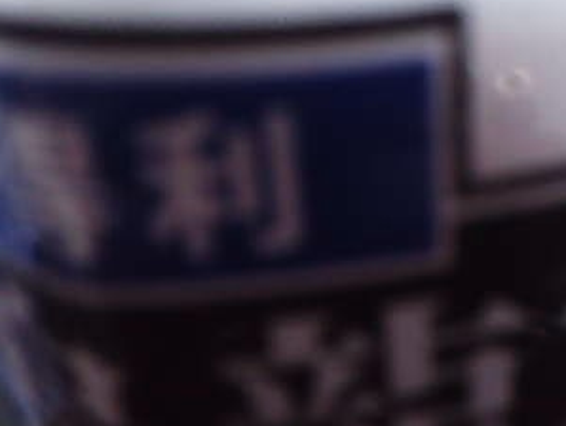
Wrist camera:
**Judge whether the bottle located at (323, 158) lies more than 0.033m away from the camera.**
Yes.

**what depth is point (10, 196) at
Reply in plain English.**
Looks like 0.064m.

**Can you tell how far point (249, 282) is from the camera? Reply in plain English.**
The camera is 0.056m from point (249, 282).

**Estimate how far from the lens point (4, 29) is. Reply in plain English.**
I'd say 0.071m.

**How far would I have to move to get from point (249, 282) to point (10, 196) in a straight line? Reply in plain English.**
I get 0.020m.

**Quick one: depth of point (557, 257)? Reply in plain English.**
0.077m, roughly.

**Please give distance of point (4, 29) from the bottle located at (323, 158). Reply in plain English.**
I get 0.031m.

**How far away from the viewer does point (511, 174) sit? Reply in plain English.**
That's 0.065m.

